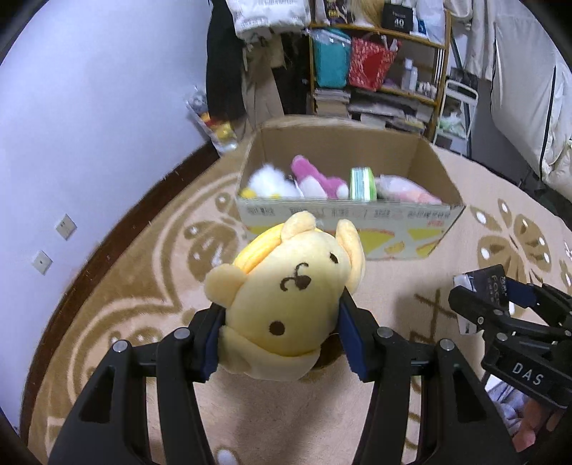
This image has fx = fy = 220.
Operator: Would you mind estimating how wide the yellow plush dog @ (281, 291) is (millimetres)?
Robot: approximately 58 mm
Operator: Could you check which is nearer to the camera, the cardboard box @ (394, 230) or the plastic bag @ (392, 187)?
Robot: the cardboard box
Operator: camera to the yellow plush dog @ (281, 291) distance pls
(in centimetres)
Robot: approximately 9.2 cm
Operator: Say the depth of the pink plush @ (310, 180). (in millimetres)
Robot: approximately 285 mm
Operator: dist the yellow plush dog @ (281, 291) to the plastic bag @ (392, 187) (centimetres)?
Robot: approximately 22.5 cm
